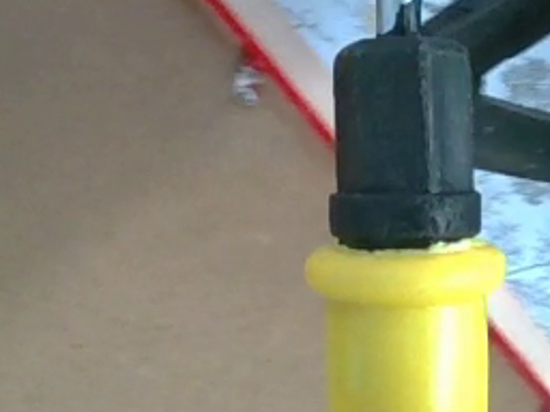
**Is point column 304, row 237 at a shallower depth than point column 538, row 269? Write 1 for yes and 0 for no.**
1

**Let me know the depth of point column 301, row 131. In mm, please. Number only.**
300

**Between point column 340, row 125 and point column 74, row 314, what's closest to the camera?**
point column 340, row 125

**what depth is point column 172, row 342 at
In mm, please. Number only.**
258

